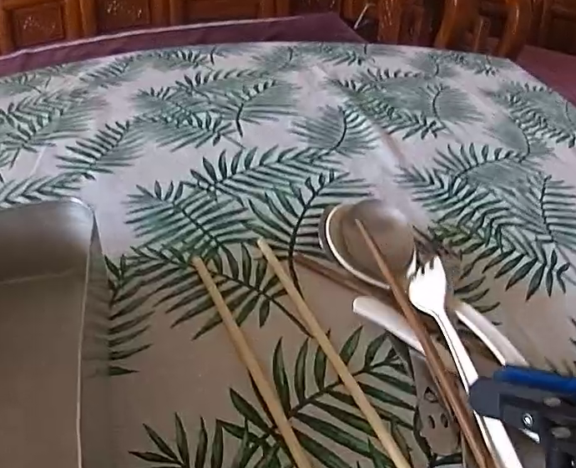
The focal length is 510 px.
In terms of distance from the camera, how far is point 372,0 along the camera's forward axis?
1.137 m

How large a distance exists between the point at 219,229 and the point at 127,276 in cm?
7.0

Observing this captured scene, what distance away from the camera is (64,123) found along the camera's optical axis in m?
0.478

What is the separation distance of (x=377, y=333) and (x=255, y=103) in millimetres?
314

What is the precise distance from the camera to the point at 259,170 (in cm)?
40.2

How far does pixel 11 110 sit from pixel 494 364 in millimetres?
542

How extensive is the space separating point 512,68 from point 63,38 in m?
1.036

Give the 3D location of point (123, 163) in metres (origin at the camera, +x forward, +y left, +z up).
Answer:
(0.408, 0.133, 0.062)

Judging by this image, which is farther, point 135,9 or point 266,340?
point 135,9

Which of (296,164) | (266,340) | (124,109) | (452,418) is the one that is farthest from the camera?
(124,109)

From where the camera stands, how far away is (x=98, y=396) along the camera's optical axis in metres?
0.200

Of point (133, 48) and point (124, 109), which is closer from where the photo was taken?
point (124, 109)

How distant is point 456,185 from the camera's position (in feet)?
1.326

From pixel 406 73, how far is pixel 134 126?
0.352 meters

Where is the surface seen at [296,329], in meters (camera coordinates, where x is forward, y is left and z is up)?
(0.271, -0.005, -0.051)

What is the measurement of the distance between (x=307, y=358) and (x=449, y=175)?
0.775 feet

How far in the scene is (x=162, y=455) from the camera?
0.676ft

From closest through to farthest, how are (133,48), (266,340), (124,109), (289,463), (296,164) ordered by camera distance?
(289,463)
(266,340)
(296,164)
(124,109)
(133,48)

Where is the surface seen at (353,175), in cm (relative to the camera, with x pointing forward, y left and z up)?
(40.4, -5.1, 4.7)

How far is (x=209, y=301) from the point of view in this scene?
284mm

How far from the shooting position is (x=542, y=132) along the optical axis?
533 mm

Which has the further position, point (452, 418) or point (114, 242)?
point (114, 242)

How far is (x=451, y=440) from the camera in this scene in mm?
219
